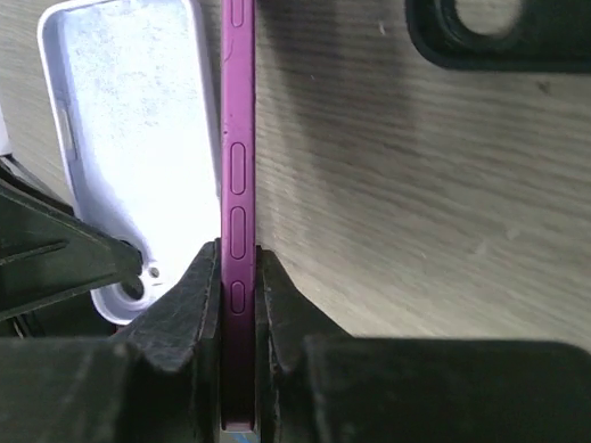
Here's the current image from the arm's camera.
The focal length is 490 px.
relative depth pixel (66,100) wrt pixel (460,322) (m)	0.121
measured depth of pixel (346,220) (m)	0.185
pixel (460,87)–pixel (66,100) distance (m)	0.239
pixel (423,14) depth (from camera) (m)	0.131
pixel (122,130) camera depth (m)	0.268
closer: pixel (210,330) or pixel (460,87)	pixel (210,330)
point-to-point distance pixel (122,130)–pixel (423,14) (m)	0.190
